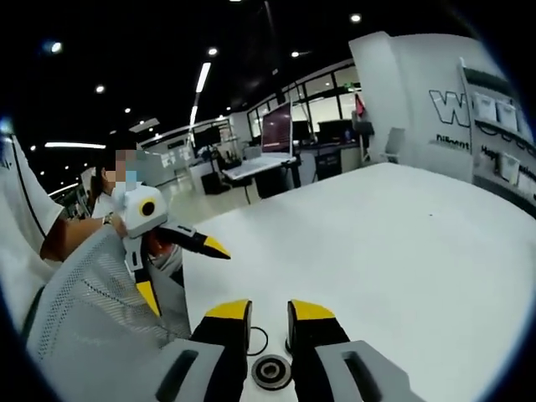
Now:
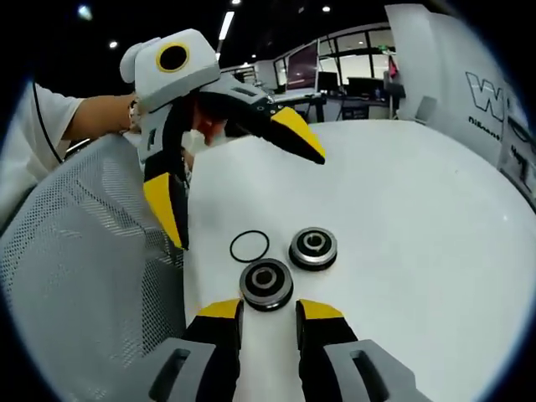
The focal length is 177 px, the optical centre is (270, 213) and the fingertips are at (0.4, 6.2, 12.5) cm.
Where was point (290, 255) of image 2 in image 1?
[286, 345]
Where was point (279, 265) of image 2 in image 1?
[279, 358]
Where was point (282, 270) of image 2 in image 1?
[282, 363]
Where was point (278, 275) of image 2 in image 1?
[280, 367]
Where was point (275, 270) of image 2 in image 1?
[277, 363]
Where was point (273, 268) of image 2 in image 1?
[275, 362]
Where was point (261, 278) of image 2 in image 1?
[268, 370]
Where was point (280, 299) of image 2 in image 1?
[285, 383]
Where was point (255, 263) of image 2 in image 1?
[261, 358]
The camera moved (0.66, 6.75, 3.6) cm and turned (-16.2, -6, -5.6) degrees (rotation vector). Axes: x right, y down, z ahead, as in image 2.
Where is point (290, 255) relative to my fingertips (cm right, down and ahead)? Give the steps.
Same point in image 1: (286, 345)
Lens distortion: too large to triangulate
Estimated depth ≈ 15.8 cm
Right of the camera = (x − centre x) × depth / focal length = (290 − 270) × 15.8 / 177 = 1.8 cm
Down from the camera = (y − centre y) × depth / focal length = (255 − 213) × 15.8 / 177 = 3.7 cm
From the fingertips = (right, down, depth) − fingertips = (1.8, 3.7, 15.8) − (0.4, 6.2, 12.5) = (1.4, -2.5, 3.3) cm
Between the fingers? no
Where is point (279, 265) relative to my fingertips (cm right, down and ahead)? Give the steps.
Same point in image 1: (279, 358)
Lens distortion: too large to triangulate
Estimated depth ≈ 14.1 cm
Right of the camera = (x − centre x) × depth / focal length = (279 − 270) × 14.1 / 177 = 0.7 cm
Down from the camera = (y − centre y) × depth / focal length = (265 − 213) × 14.1 / 177 = 4.1 cm
From the fingertips = (right, down, depth) − fingertips = (0.7, 4.1, 14.1) − (0.4, 6.2, 12.5) = (0.3, -2.1, 1.6) cm
Between the fingers? no
